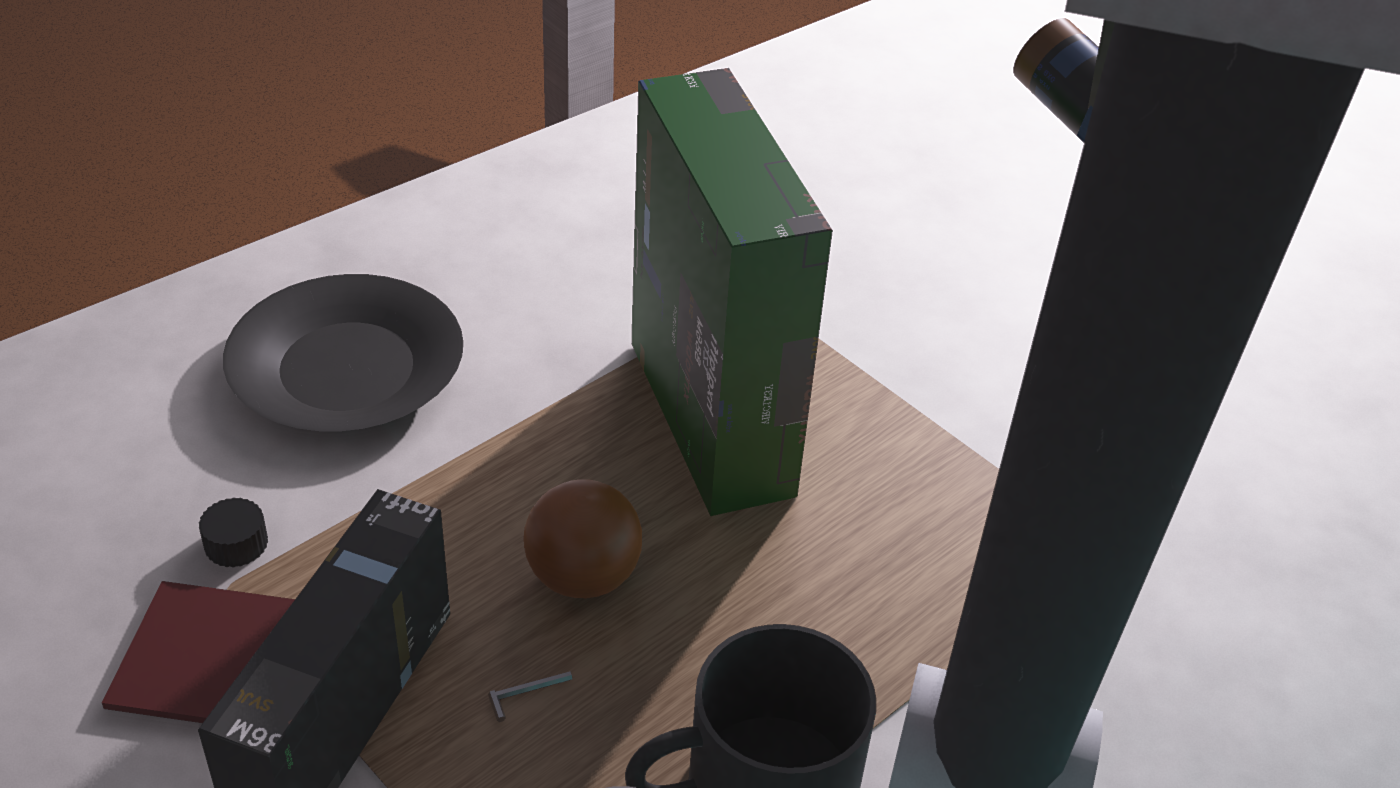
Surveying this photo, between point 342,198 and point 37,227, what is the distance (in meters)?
0.449

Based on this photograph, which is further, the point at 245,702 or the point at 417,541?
the point at 417,541

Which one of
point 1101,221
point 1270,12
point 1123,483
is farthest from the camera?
point 1123,483

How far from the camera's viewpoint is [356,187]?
2.520m

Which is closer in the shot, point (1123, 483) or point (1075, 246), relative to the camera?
point (1075, 246)

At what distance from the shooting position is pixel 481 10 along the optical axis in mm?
2928

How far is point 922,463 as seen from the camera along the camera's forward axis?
1.009m

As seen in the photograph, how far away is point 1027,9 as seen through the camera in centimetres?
143.1

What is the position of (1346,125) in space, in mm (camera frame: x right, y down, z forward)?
(530, -220, 1319)

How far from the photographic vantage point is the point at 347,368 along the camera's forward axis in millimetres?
1043

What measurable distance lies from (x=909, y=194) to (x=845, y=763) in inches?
22.55

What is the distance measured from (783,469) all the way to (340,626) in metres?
0.293

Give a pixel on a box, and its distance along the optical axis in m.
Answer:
[335, 655], 0.771 m

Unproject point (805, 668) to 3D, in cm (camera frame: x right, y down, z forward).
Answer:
(5.4, 14.1, 82.5)

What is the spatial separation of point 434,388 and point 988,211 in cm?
45.1

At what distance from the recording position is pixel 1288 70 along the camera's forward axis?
0.340m

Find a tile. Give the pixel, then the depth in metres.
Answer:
(191, 650), 0.870 metres

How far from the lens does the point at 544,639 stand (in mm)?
894

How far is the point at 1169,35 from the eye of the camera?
34.7 cm
